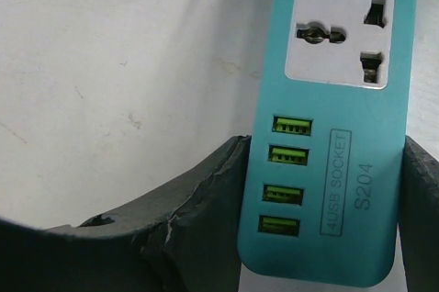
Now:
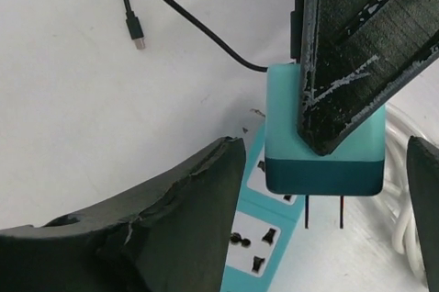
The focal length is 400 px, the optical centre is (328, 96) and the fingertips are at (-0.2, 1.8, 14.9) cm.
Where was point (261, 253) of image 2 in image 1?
[372, 46]
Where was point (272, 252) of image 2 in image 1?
[391, 38]
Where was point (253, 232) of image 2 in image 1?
[343, 14]
